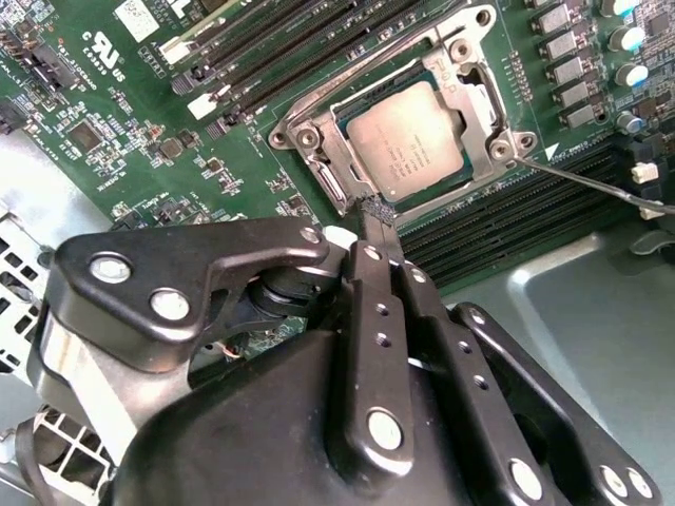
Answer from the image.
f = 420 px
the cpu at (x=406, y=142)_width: 0.040 m.
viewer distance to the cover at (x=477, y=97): 0.164 m.
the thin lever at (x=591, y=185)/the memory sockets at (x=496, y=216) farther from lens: The memory sockets.
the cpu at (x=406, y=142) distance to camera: 0.176 m.
